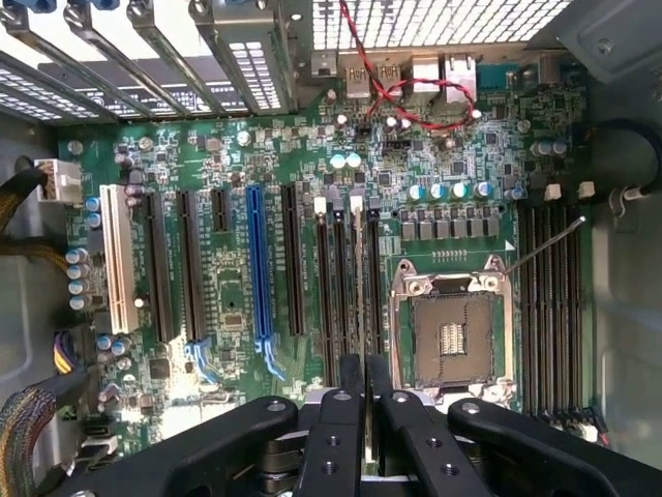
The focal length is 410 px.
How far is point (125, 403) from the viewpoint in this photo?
0.253 meters

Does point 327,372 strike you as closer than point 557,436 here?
No

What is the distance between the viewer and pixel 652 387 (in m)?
0.216

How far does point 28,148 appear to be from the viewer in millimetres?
228

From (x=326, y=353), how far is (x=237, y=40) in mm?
178

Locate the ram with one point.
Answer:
[359,280]

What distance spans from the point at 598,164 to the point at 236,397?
26.6 cm

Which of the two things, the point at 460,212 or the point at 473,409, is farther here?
the point at 460,212

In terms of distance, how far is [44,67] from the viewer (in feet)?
0.540

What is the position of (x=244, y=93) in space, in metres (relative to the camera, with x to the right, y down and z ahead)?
(-0.043, -0.081, 0.205)

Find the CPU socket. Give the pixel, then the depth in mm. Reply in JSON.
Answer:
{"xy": [452, 337], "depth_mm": 255}

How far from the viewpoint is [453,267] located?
25.4cm

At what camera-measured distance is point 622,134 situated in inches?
8.86

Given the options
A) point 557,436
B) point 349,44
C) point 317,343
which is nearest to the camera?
point 557,436

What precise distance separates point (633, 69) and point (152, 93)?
8.94 inches

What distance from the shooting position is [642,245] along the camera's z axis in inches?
8.63

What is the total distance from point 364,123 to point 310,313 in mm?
117

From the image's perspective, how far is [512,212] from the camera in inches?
9.96

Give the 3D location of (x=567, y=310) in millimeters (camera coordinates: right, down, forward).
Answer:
(151, 36, 257)
